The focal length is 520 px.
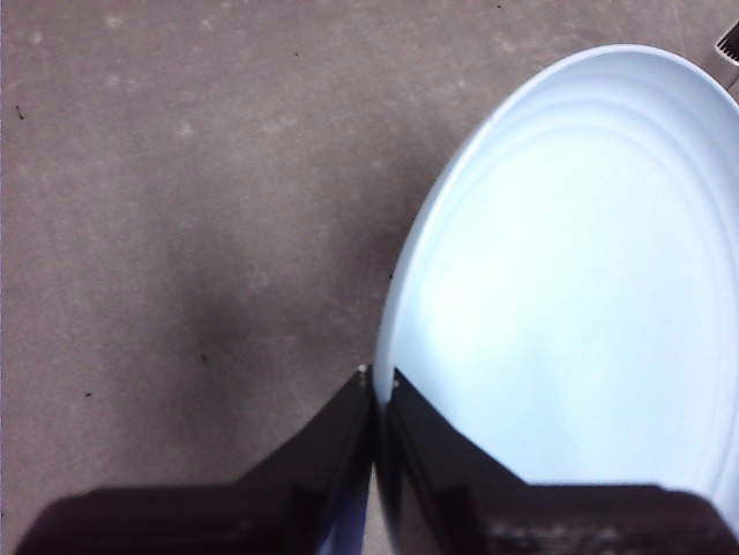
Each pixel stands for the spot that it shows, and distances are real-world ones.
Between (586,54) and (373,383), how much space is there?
0.12 metres

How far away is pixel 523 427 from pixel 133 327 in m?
0.29

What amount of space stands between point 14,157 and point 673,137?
44.6 cm

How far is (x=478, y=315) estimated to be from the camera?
0.16 m

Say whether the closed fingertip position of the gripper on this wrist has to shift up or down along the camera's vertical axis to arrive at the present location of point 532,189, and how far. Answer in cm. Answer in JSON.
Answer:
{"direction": "up", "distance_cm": 5.5}

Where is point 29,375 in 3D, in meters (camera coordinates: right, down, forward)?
(-0.225, 0.062, 0.340)

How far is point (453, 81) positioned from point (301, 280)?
25.4cm

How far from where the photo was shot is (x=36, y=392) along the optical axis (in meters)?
0.34

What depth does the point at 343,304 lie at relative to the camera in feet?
1.27

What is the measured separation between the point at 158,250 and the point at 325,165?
148 mm

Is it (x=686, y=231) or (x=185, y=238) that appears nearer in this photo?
(x=686, y=231)

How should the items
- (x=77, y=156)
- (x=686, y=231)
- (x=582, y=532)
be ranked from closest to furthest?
(x=582, y=532) < (x=686, y=231) < (x=77, y=156)

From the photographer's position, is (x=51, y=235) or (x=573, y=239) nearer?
(x=573, y=239)

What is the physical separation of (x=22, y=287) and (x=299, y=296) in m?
0.19

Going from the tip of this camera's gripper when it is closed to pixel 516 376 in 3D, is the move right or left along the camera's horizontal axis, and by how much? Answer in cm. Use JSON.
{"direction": "right", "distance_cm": 4.4}

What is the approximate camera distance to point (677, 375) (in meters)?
0.20

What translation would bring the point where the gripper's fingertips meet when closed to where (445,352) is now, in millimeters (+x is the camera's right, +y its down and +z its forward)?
(20, -5, 22)

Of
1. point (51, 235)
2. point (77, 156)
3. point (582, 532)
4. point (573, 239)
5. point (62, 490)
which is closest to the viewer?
point (582, 532)

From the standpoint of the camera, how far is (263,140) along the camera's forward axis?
444 millimetres

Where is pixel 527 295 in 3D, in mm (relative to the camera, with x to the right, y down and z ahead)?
(48, 5, 169)

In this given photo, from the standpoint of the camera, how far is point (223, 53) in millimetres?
480

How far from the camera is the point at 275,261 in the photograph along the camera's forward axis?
1.301 feet

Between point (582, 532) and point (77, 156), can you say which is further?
point (77, 156)

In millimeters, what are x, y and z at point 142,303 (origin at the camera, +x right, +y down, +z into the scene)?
(-166, 18, 370)

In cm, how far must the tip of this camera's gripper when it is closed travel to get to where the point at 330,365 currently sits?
24.0

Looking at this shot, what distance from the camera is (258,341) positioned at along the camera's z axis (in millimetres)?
368

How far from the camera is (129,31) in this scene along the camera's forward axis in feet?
1.56
